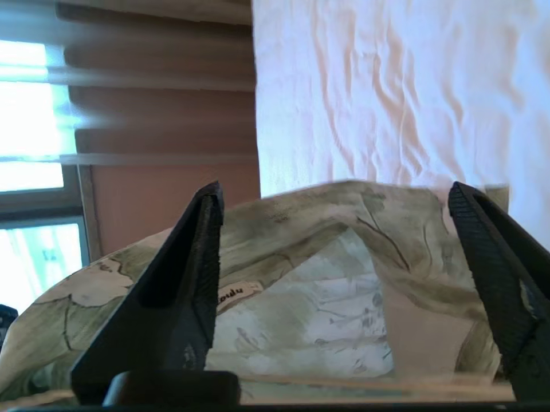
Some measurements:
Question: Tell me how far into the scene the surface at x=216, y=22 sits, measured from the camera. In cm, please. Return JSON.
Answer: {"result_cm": 137.9}

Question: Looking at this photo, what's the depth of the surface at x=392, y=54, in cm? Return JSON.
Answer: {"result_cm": 40.9}

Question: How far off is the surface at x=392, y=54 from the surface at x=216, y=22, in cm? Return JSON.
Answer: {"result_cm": 114.2}

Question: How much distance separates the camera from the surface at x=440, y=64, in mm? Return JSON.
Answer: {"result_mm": 337}

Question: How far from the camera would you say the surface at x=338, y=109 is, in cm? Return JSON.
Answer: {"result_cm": 54.1}

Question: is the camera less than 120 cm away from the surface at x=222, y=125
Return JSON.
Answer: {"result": false}

